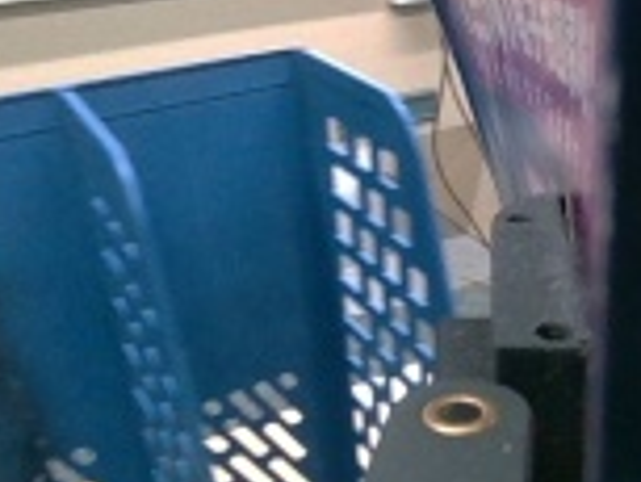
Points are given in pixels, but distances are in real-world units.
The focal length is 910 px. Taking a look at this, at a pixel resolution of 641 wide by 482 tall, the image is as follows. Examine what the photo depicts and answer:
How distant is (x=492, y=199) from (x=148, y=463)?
1605 mm

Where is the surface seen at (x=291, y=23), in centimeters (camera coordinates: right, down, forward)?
(-4.4, -36.9, 156.4)

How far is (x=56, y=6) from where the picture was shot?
56.21 inches

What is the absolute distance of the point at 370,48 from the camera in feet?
5.368

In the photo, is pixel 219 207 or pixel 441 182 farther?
pixel 441 182

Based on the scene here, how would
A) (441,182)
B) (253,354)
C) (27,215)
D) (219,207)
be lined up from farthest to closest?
(441,182) → (253,354) → (219,207) → (27,215)

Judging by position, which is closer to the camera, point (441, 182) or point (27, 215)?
point (27, 215)

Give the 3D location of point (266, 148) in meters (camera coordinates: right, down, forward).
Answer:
(-0.019, -0.034, 0.346)

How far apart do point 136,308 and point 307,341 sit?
0.355ft

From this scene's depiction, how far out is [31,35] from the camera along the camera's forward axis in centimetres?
143.4

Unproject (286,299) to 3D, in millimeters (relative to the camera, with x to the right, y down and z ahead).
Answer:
(-12, 23, 373)

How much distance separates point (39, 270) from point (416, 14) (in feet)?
4.605

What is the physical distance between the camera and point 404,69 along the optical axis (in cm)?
167.8

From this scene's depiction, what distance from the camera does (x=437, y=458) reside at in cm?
6.9

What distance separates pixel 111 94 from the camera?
317 mm

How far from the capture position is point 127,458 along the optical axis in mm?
364

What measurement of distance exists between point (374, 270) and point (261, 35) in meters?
1.284

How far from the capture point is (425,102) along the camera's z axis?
1.722 meters

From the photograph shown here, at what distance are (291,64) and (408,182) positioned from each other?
80 mm

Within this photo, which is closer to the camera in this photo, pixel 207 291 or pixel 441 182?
pixel 207 291

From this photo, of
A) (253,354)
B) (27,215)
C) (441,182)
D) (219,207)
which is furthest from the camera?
(441,182)

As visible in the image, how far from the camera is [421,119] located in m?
1.736
